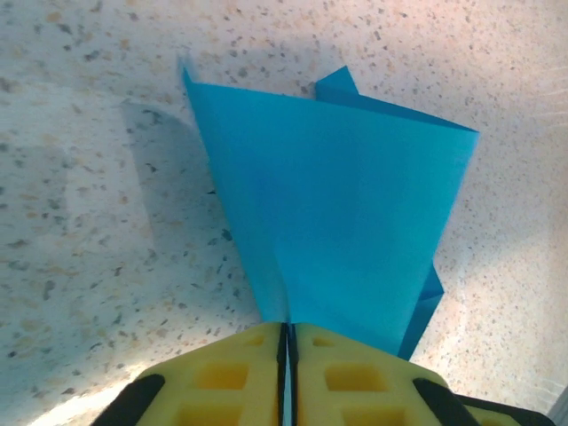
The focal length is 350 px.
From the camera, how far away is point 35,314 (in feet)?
0.291

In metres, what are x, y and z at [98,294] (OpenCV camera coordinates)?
(-0.053, 0.023, 0.098)

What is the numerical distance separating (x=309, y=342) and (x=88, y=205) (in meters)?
0.070

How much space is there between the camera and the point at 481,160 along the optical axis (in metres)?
0.248

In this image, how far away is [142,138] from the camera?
0.103 m

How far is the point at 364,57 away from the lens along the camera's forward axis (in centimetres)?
16.3

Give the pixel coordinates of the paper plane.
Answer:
(337, 204)

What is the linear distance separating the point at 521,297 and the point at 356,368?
1.061 ft

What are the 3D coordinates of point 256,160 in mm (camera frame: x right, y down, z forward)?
(-8, -15, 102)

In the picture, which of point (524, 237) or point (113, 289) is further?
point (524, 237)

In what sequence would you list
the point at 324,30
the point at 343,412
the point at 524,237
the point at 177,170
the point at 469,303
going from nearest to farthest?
the point at 343,412
the point at 177,170
the point at 324,30
the point at 469,303
the point at 524,237

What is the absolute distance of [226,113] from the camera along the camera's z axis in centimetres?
9.8

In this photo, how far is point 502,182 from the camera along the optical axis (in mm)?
274

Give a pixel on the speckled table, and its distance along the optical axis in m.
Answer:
(81, 223), 0.094 m

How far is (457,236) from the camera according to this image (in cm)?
23.0

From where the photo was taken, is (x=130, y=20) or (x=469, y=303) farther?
(x=469, y=303)

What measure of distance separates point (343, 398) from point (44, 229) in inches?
3.28

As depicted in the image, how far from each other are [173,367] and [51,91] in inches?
2.98

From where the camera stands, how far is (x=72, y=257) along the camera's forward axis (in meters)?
0.093
